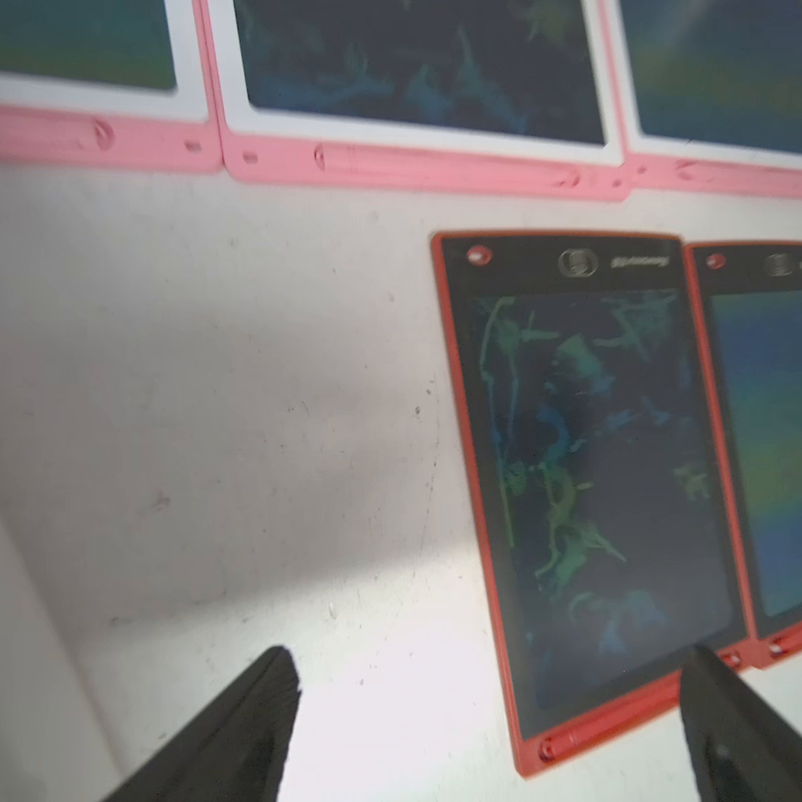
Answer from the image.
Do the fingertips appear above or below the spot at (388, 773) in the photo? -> The fingertips appear above the spot at (388, 773) in the photo.
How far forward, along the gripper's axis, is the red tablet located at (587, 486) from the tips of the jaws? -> That'd be 0.112 m.
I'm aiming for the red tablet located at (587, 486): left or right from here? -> Right.
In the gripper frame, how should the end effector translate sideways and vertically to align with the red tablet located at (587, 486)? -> The gripper should go 0.067 m to the right and 0.037 m down.
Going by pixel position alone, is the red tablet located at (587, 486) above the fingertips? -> Yes.
